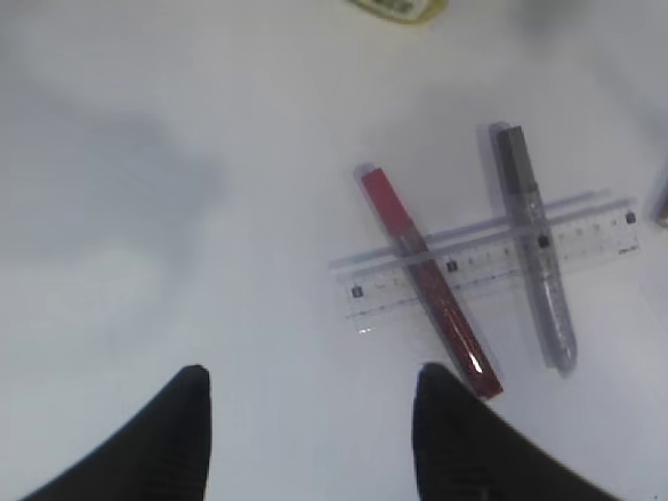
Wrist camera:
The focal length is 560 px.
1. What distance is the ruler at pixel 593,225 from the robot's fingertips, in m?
0.238 m
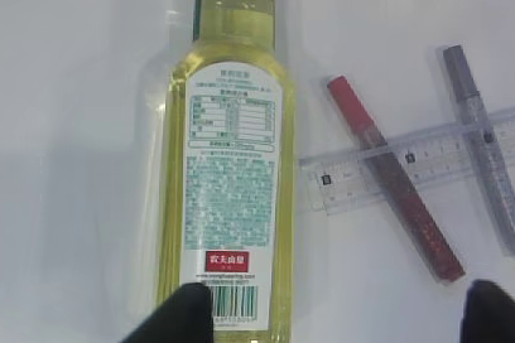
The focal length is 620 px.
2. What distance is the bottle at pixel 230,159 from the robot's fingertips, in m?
0.162 m
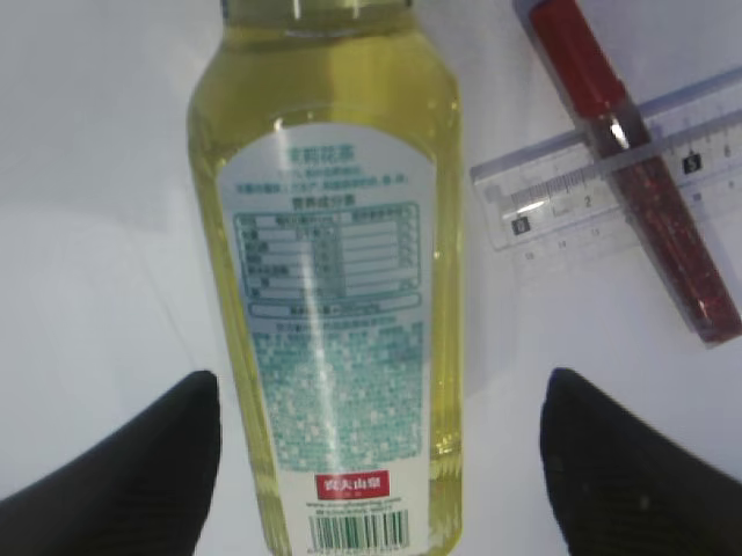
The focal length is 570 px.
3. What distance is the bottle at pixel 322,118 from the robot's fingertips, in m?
0.061 m
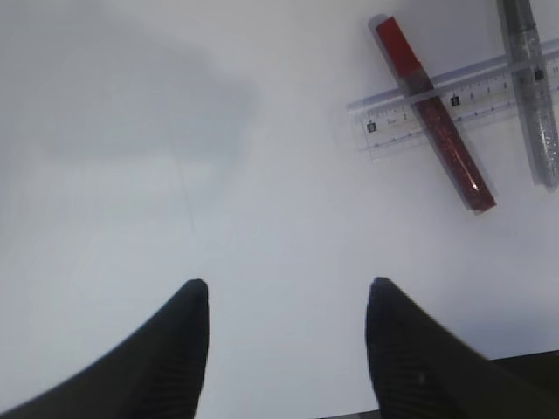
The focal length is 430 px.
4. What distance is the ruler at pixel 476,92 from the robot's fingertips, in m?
0.196 m
